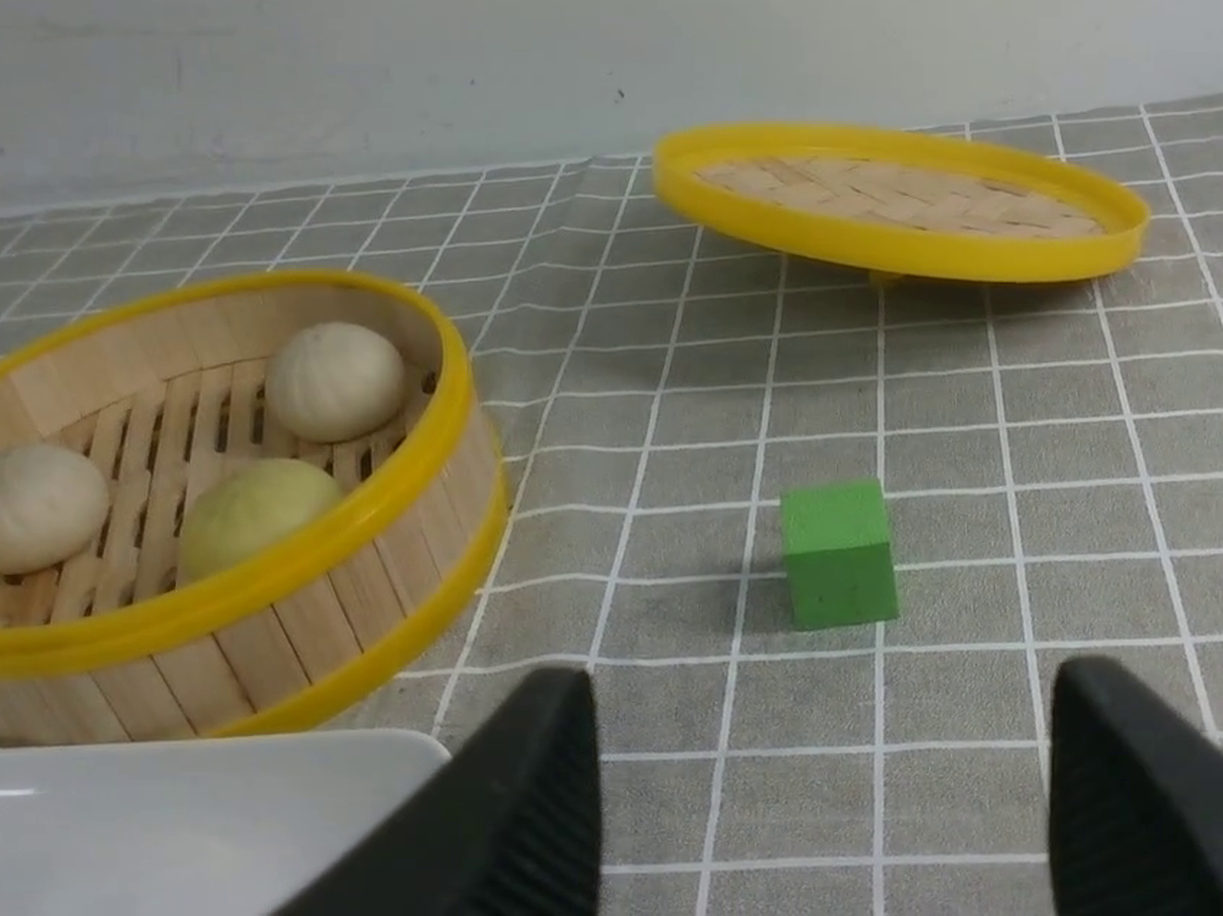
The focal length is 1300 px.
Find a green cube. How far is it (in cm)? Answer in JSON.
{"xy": [837, 532], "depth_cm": 42.0}
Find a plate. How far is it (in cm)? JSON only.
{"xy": [863, 198], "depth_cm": 63.3}
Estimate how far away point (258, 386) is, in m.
0.562
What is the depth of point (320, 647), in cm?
42.1
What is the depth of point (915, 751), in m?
0.386
